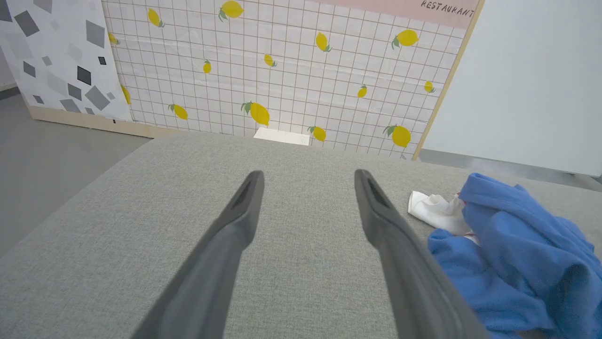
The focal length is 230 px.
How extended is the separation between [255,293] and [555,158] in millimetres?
1660

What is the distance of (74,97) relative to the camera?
948mm

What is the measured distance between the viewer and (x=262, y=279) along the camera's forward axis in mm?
211

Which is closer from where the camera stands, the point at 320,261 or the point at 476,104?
the point at 320,261

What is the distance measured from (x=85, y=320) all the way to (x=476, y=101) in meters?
1.34

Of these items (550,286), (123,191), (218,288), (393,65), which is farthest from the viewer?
(393,65)

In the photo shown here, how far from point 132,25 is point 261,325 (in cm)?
102.5

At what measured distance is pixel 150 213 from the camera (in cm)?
26.4

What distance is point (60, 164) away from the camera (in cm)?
84.3

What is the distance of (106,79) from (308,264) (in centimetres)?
111.8

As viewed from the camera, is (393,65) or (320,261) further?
(393,65)

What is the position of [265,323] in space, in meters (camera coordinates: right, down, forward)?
(-0.029, 0.134, 0.183)

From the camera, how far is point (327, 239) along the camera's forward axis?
0.26 m

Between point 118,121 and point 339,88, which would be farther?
point 118,121

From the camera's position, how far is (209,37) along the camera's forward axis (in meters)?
0.79

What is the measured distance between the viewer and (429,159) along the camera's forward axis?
118.2 cm

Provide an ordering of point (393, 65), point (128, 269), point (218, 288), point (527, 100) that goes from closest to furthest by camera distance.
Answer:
1. point (218, 288)
2. point (128, 269)
3. point (393, 65)
4. point (527, 100)

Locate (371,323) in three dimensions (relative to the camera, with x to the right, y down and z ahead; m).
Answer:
(0.061, 0.140, 0.191)

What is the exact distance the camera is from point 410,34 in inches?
29.25

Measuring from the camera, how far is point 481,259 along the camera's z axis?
20.5 cm

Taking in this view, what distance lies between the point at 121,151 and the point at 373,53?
1.08 m

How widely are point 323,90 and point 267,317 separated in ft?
2.59

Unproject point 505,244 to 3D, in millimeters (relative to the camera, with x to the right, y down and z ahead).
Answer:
(176, 72, 189)
